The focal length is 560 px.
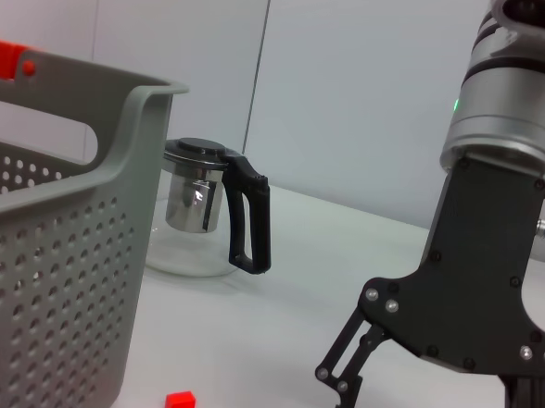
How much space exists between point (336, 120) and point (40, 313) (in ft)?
2.40

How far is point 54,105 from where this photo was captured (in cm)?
35.6

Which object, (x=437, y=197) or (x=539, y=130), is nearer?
(x=539, y=130)

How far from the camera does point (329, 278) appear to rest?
0.61 m

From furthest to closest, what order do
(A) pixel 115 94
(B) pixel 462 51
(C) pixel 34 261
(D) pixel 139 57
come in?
(B) pixel 462 51
(D) pixel 139 57
(A) pixel 115 94
(C) pixel 34 261

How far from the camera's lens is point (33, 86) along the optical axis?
358 mm

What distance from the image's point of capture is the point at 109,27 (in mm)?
617

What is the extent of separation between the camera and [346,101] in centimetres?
89.9

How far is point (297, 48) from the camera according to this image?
0.91 metres

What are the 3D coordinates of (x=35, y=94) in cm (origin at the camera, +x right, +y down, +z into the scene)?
(-14.9, -6.9, 35.9)

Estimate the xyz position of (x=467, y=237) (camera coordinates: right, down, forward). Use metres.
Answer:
(0.095, 0.016, 0.276)

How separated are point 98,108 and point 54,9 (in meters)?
0.26

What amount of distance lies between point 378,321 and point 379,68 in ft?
2.17

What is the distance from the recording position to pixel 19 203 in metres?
0.19

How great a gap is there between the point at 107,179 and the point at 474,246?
173 mm

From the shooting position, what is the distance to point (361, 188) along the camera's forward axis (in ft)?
3.04

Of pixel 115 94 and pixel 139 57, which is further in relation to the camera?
pixel 139 57

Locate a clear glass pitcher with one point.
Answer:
(201, 220)
